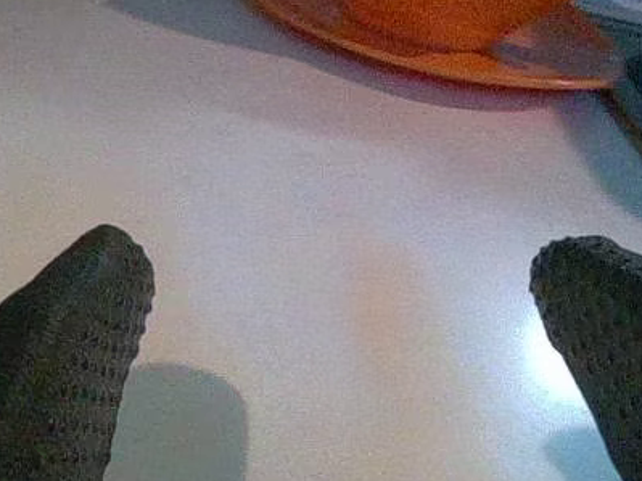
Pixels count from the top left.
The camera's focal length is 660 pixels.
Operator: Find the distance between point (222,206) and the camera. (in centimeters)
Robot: 21.0cm
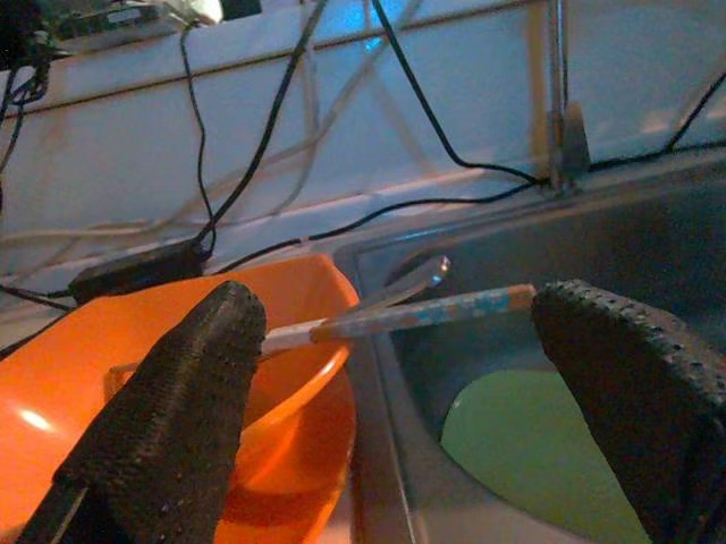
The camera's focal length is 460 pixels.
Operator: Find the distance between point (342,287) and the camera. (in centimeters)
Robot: 23.5cm
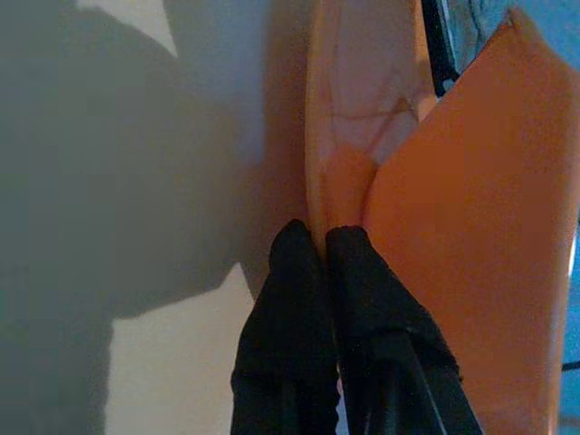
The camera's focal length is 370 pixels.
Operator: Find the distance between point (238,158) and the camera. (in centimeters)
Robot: 9.6cm
